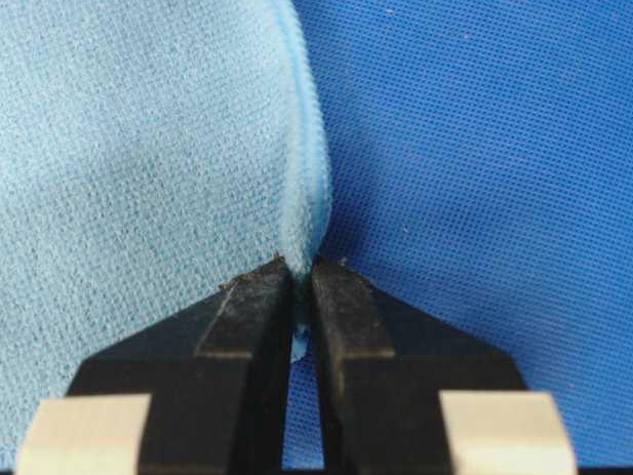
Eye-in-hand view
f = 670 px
What's the distance to point (48, 102) from the camera position? [centimetres] No need to be exact. Spell it out.
Answer: Sixteen centimetres.
Please tell me the depth of point (18, 395) as seen from the camera. [centimetres] No need to be exact. Spell it out.
Answer: Fifteen centimetres.
farther from camera: point (294, 211) than point (480, 37)?
Answer: No.
How far away does point (2, 403) sit from the point where this was shot? [centimetres] No need to be exact. Spell it out.
Answer: Fifteen centimetres.
Tell me the distance between point (18, 395) and point (610, 426). [centimetres] No need to be exact. Spell it out.
Answer: Fourteen centimetres.
